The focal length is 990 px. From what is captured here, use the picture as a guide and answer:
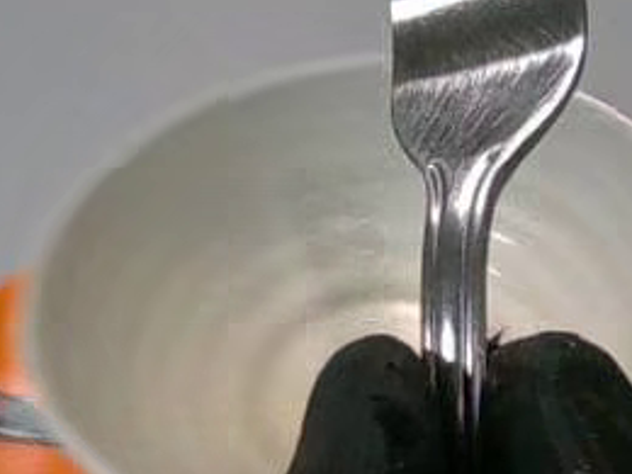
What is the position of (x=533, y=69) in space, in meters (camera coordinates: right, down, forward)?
(0.026, -0.020, 0.118)

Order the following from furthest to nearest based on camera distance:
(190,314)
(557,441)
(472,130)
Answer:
(190,314)
(472,130)
(557,441)

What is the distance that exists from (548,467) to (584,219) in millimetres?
168

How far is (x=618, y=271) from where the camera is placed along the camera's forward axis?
0.224 metres

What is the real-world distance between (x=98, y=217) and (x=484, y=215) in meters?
0.141

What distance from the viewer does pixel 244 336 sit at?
0.257 meters

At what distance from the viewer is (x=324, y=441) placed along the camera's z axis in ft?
0.258

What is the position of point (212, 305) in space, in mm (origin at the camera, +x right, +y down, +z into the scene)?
(-26, 18, 254)

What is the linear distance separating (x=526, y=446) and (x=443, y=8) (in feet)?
0.211

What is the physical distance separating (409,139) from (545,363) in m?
0.040

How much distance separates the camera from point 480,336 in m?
0.102

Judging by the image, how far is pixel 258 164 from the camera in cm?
25.8

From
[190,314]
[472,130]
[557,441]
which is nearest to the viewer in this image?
[557,441]

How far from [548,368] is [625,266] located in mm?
144

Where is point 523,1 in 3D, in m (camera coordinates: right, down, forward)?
(0.025, -0.029, 0.120)

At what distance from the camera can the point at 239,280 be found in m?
0.259

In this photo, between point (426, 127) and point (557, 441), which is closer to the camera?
point (557, 441)

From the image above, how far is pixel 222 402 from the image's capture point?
24.5cm

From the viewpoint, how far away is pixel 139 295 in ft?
0.790

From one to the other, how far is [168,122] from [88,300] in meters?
0.049

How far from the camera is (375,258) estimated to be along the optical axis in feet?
0.873
